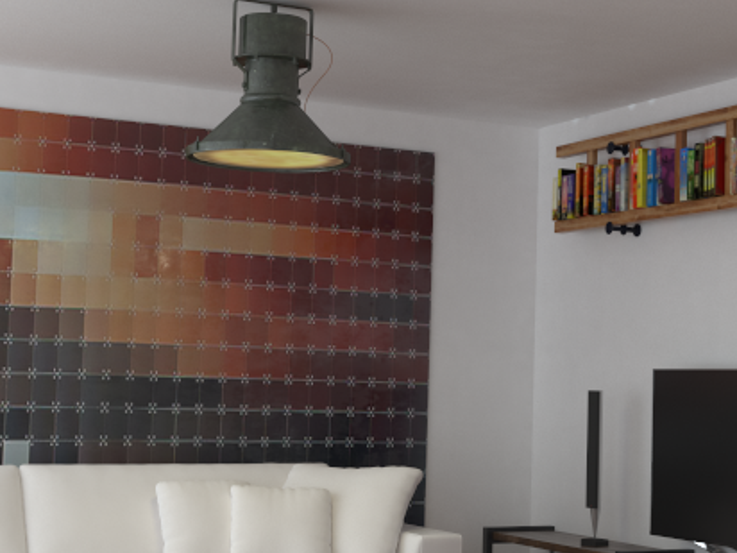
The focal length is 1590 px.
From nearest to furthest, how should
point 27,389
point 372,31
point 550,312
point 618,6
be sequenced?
point 618,6, point 372,31, point 27,389, point 550,312

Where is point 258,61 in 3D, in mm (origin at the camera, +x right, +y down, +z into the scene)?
(-377, -742, 5507)

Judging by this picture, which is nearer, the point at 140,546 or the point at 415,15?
the point at 415,15

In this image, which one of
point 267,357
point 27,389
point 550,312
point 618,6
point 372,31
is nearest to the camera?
point 618,6

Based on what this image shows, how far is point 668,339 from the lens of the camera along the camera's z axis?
6.97 metres

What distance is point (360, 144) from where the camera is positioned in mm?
7657

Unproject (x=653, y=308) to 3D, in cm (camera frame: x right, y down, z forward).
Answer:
(128, 15, 708)

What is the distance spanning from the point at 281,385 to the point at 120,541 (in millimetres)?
1457

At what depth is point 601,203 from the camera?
7.19m

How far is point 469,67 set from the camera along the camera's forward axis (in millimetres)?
6613

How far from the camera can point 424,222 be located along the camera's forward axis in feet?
25.5

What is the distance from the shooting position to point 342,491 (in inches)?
251

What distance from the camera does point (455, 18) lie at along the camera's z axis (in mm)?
5760

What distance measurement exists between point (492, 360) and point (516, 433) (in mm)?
391

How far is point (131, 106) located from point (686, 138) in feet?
8.11

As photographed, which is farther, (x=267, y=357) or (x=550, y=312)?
(x=550, y=312)

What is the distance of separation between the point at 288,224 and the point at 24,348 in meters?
1.35

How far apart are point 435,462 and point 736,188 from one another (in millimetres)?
2221

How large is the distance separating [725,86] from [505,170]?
157cm

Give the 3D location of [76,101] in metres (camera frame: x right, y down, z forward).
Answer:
(-1.29, -0.77, 7.08)

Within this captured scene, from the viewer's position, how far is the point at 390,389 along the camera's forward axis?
25.1ft

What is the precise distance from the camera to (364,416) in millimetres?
7580
